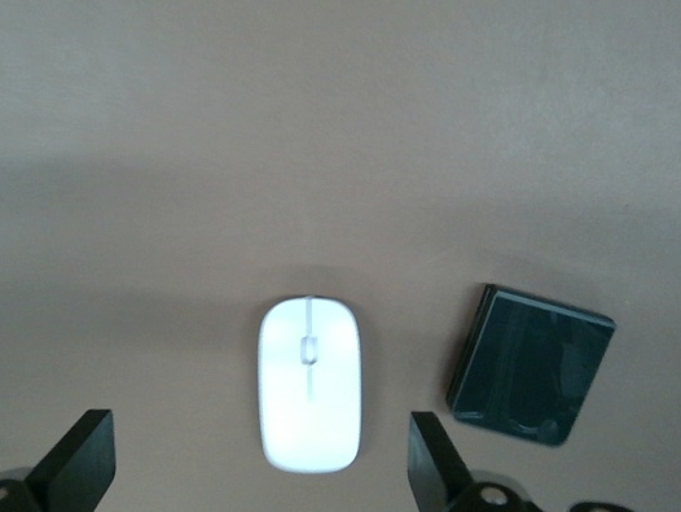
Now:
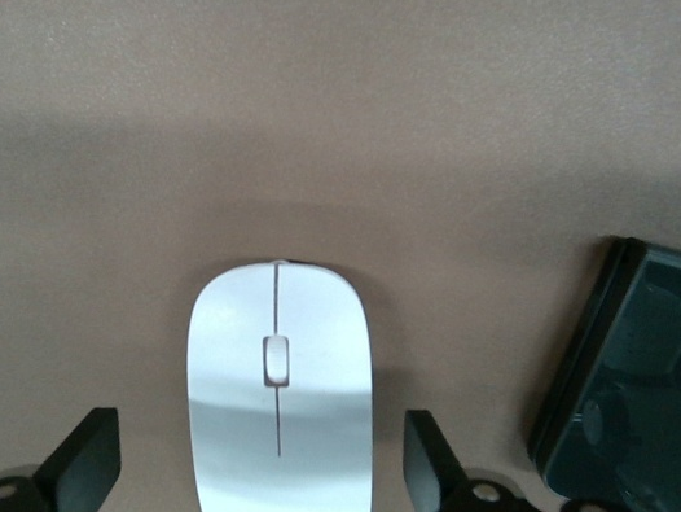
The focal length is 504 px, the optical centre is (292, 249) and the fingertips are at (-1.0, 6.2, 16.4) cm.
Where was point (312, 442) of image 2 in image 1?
[328, 395]
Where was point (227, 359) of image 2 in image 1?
[281, 349]
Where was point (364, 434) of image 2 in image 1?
[356, 391]
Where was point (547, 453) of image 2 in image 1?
[453, 396]
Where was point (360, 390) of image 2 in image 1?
[354, 366]
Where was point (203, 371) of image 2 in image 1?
[268, 355]
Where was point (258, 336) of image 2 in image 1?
[298, 337]
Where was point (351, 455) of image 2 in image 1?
[349, 403]
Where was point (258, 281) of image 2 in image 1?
[298, 308]
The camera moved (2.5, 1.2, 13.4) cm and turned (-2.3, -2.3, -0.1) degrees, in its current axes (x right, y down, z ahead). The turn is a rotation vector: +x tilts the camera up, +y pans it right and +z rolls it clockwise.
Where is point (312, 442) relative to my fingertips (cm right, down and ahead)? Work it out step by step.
Match in image 1: (328, 395)
Lens distortion: small
Corrected for the turn = (328, 395) rotated by (2.3, 2.3, 0.1) degrees = (348, 374)
Shift in y = 374 - 442 = -68 px
Pixels from centre = 374 - 249 = 125 px
Depth = (focal length * move down - pixels from centre * move ahead) / shift = (504 * 1.2 - 125 * 13.4) / (-68) = (604.8 - 1675) / (-68) = -1070.2 / (-68) = 15.7 cm
Right of the camera = (x - centre x) * depth / focal length = (312 - 292) * 15.7 / 504 = 0.6 cm
Down from the camera = (y - centre y) * depth / focal length = (442 - 249) * 15.7 / 504 = 6.0 cm
From the fingertips = (right, down, depth) - fingertips = (0.6, 6.0, 15.7) - (-1.0, 6.2, 16.4) = (1.6, -0.2, -0.7) cm
If I closed now, would that point be between the fingertips? yes
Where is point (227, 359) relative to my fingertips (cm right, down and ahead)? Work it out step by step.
Match in image 1: (281, 349)
Lens distortion: small
Corrected for the turn = (281, 349) rotated by (2.3, 2.3, 0.1) degrees = (301, 328)
Shift in x = 301 - 227 = 74 px
Pixels from centre = 301 - 292 = 9 px
Depth = (focal length * move right - pixels from centre * move ahead) / shift = (504 * 2.5 - 9 * 13.4) / 74 = (1260 - 120.6) / 74 = 1139.4 / 74 = 15.4 cm
Right of the camera = (x - centre x) * depth / focal length = (227 - 292) * 15.4 / 504 = -2.0 cm
Down from the camera = (y - centre y) * depth / focal length = (359 - 249) * 15.4 / 504 = 3.4 cm
From the fingertips = (right, down, depth) - fingertips = (-2.0, 3.4, 15.4) - (-1.0, 6.2, 16.4) = (-1.0, -2.8, -1.0) cm
If I closed now, would that point be between the fingertips? no
